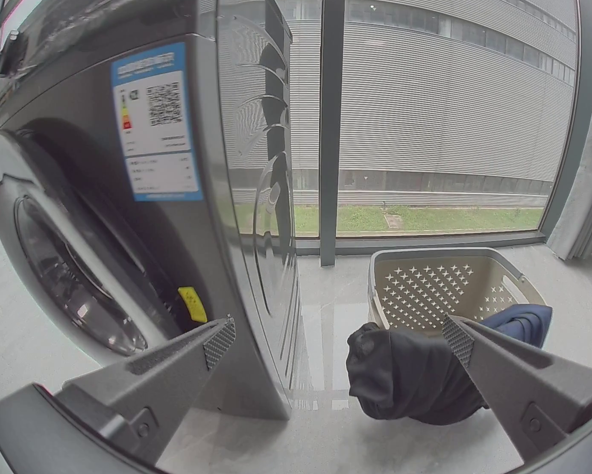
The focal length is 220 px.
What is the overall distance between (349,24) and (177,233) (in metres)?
0.924

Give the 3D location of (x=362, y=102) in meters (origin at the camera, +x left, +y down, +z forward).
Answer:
(-0.251, -0.528, 0.752)

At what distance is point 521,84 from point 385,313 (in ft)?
4.014

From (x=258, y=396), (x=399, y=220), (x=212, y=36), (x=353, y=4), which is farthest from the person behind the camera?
(x=399, y=220)

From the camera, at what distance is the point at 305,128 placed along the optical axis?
2.600 ft

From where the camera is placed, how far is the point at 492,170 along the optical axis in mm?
822

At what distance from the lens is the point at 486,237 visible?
0.988m

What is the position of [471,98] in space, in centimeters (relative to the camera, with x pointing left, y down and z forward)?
(-74.7, -59.3, 66.0)

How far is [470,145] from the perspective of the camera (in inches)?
30.49

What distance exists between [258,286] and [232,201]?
12.2 cm

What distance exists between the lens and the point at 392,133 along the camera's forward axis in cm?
80.4

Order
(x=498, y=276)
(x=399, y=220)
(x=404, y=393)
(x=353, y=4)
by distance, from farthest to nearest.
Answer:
1. (x=399, y=220)
2. (x=353, y=4)
3. (x=498, y=276)
4. (x=404, y=393)

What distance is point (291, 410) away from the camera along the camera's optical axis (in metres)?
0.486

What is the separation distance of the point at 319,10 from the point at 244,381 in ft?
3.457

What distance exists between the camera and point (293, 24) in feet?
1.930

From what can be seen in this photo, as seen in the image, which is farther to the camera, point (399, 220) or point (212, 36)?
point (399, 220)

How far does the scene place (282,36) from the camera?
30.2 cm

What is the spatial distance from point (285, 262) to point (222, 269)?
0.891 feet

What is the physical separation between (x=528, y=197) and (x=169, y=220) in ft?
5.323

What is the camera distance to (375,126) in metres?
0.798

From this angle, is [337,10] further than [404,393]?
Yes

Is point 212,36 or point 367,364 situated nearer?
point 212,36

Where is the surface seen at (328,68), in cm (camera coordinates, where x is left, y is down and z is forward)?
(-8.5, -52.6, 57.5)
